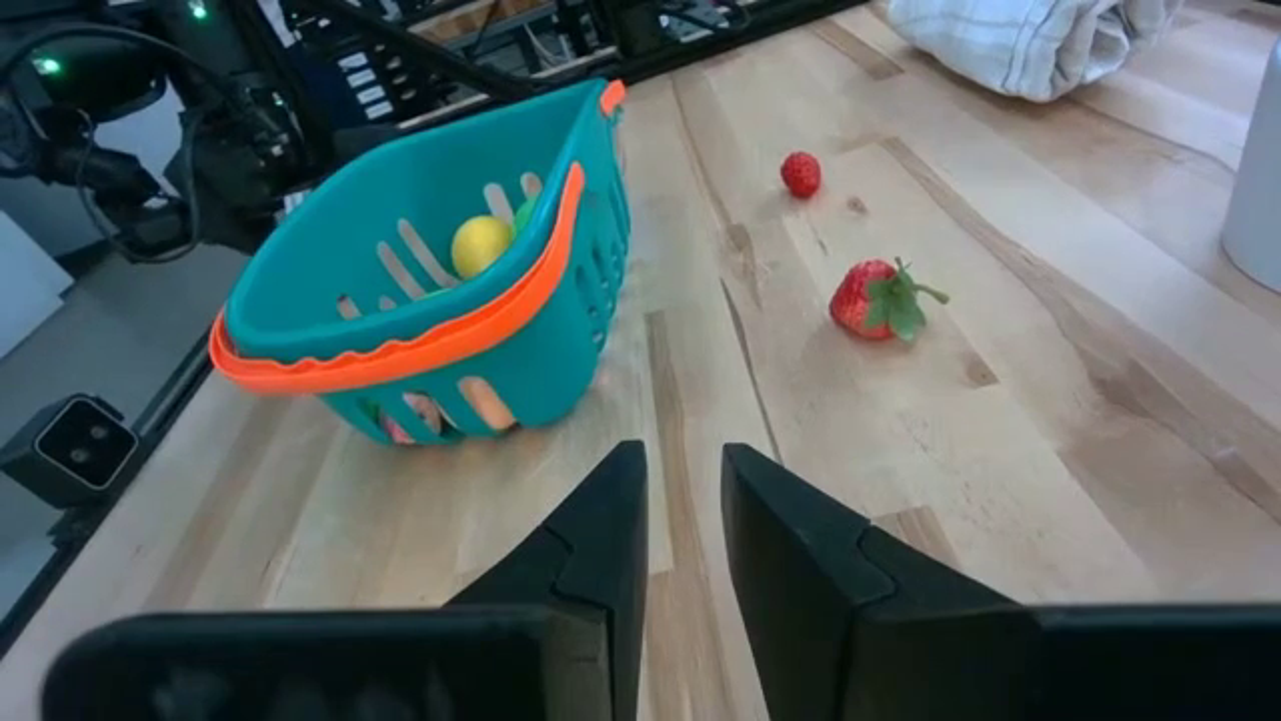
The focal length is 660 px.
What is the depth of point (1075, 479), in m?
0.208
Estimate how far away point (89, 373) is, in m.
2.874
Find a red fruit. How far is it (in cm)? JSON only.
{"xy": [803, 173], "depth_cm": 38.5}
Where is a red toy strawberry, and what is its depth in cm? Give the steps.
Position in the image: (873, 309)
Edge pixels: (847, 274), (918, 329)
Apparent size = sqrt((918 - 847)**2 + (329 - 274)**2) = 90 px
Actual size ~ 3.7 cm
Depth = focal length * actual size / apparent size = 660 * 3.7 / 90 = 27.1 cm
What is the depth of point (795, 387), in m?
0.277
